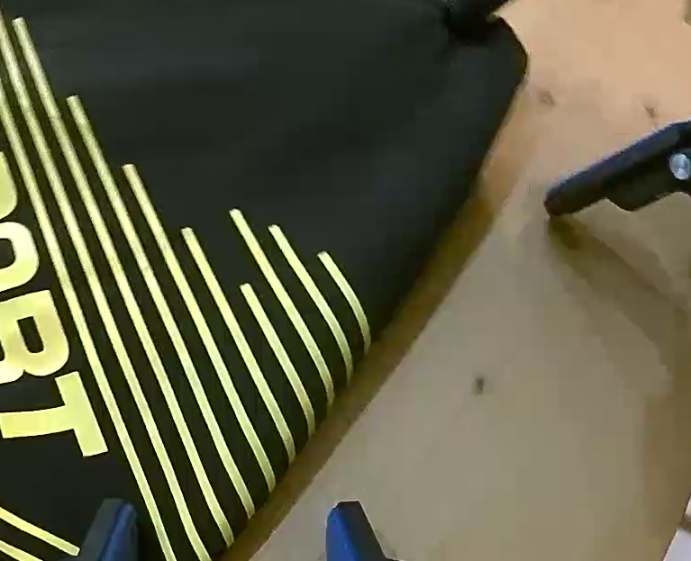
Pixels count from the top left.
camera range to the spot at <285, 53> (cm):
16
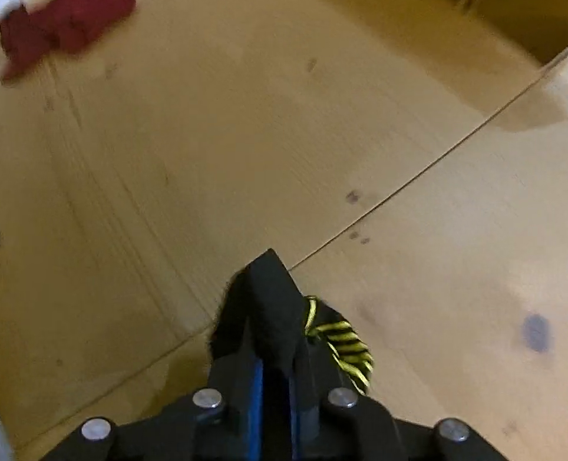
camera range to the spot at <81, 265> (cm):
24
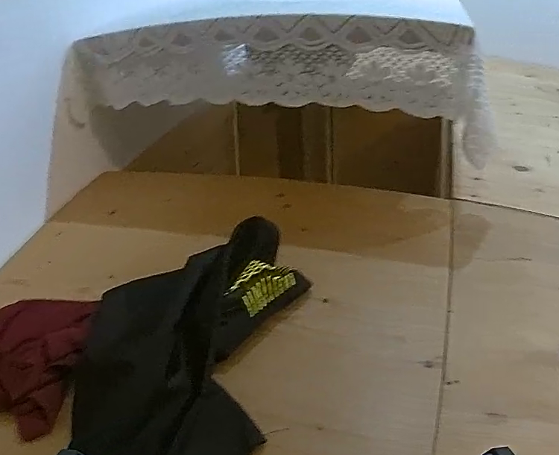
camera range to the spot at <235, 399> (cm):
43
